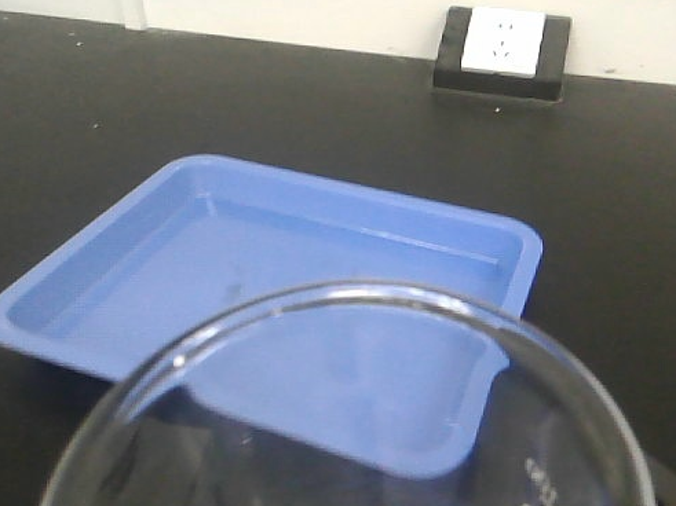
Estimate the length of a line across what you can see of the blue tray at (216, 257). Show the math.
True size ≈ 35.7 cm
Endpoints: (2, 292), (489, 214)
Size in pixels = sqrt((489 - 2)^2 + (292 - 214)^2) = 493 px
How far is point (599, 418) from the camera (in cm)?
9.4
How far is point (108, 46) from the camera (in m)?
0.896
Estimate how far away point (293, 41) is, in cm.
92.3
